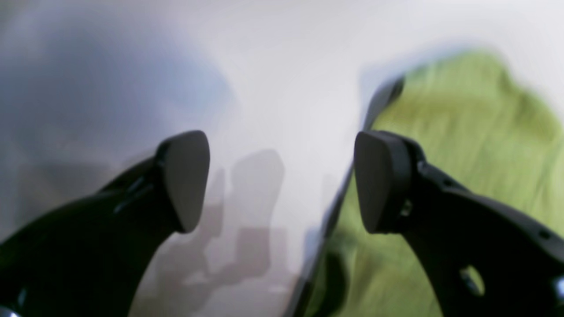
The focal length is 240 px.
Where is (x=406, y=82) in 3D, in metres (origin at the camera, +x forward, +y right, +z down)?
(0.204, 0.103, -0.067)

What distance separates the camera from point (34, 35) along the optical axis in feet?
0.554

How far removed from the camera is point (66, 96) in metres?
0.172

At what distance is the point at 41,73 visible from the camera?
0.170m

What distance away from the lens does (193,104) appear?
0.607 ft

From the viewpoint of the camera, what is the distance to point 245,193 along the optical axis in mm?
190

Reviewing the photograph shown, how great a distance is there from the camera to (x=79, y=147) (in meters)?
0.173

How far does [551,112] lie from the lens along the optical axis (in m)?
0.218

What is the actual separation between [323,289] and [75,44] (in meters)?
0.267

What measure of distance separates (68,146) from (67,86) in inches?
1.74

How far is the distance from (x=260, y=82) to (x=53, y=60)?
0.496 feet

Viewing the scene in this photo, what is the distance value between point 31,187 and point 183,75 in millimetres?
132

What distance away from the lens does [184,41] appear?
0.604ft

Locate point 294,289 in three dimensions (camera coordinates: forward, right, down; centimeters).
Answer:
(19.5, 0.7, 10.5)

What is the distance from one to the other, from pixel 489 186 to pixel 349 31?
7.32 inches

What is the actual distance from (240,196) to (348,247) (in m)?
0.099

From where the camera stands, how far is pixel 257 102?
191 mm

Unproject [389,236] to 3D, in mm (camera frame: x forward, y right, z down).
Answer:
(205, 88, 65)
